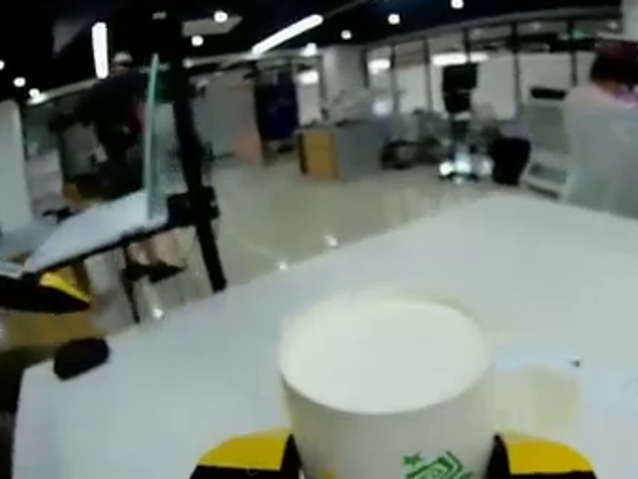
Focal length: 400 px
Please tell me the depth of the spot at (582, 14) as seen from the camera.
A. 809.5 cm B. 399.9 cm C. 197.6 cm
B.
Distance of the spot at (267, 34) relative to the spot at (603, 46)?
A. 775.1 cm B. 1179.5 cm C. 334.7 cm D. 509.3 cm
D.
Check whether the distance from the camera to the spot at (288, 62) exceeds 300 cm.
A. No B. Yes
B.
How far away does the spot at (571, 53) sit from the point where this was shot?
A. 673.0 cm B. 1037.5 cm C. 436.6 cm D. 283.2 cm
C.
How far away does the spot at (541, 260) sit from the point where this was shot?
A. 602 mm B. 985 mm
A.
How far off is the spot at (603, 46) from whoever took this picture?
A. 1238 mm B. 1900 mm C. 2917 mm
B.
